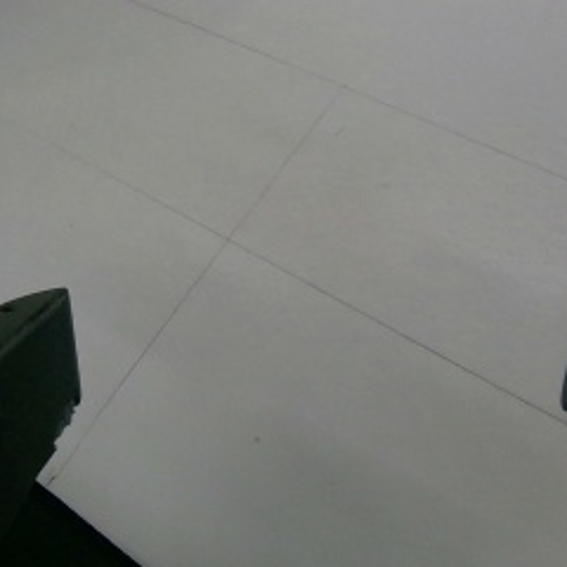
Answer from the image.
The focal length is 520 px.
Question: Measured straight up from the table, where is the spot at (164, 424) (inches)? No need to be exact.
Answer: 0 inches

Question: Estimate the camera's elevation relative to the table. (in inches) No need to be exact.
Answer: 7 inches

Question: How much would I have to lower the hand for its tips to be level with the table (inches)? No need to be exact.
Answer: 3 inches

